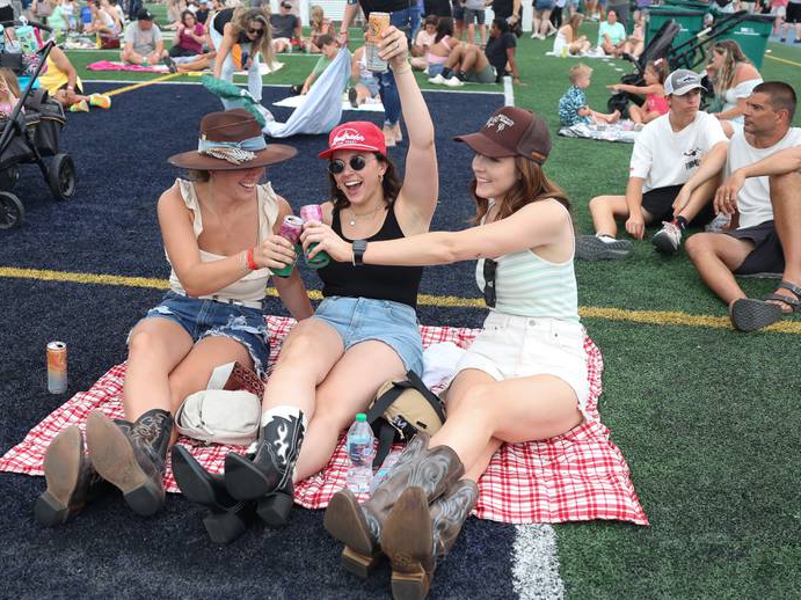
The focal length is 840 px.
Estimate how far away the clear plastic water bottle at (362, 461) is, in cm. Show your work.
Edges: (360, 413), (360, 499)
Real size ≈ 35.2 cm
Apparent size = 499 - 413 = 86 px
Depth = focal length × real size / apparent size = 840 × 35.2 / 86 = 343.8 cm
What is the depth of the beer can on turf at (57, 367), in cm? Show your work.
Edges: (56, 340), (56, 394)
Real size ≈ 26.6 cm
Apparent size = 394 - 340 = 54 px
Depth = focal length × real size / apparent size = 840 × 26.6 / 54 = 413.8 cm
